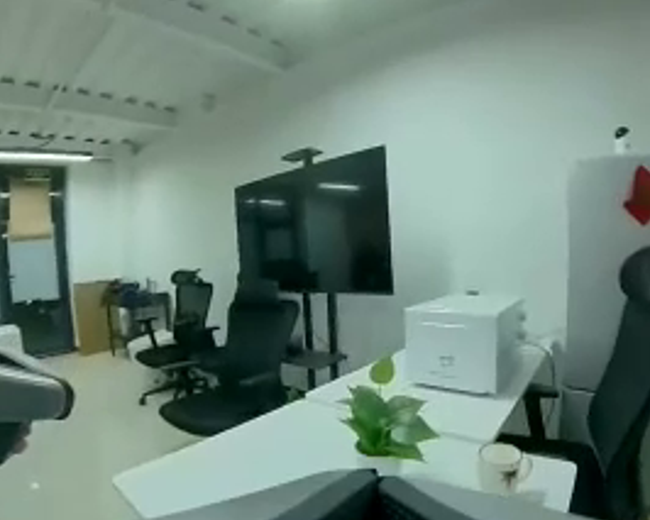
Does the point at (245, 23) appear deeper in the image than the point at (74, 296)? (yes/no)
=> no
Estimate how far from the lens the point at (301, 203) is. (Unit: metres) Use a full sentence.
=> Seen from the camera, the point at (301, 203) lies at a depth of 2.01 m.
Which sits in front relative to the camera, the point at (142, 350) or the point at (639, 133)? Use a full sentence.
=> Comparing how far the point at (142, 350) and the point at (639, 133) are from the camera, the nearer is the point at (639, 133).
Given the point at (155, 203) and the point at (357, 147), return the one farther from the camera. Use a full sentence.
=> Of the point at (155, 203) and the point at (357, 147), the one sitting further away is the point at (155, 203).
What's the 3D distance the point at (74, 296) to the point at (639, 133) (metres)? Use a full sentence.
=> From the point at (74, 296) to the point at (639, 133) it is 5.61 m.
